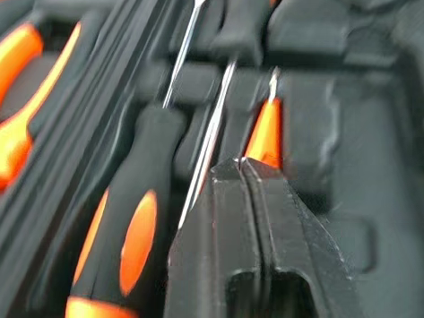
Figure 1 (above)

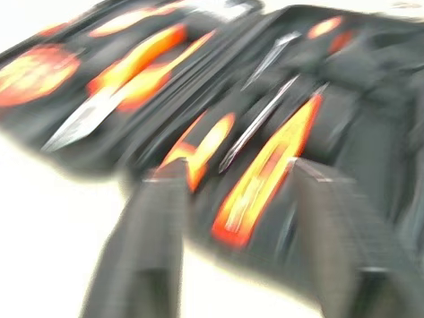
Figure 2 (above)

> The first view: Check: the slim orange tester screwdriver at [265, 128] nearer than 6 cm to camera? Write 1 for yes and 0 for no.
0
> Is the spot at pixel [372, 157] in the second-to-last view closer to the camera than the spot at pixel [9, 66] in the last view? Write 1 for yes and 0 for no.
1
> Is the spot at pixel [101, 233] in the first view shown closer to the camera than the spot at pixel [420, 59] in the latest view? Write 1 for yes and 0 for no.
1
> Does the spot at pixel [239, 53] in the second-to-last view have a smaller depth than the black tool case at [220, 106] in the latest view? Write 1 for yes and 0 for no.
1
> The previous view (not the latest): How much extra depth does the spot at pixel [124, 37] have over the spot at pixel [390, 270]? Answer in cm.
4.5 cm.
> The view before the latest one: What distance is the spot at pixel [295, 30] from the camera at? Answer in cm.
15.4 cm.
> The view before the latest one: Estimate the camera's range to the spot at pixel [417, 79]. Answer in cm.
13.4 cm.
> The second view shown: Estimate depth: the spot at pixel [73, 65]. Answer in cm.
22.5 cm.
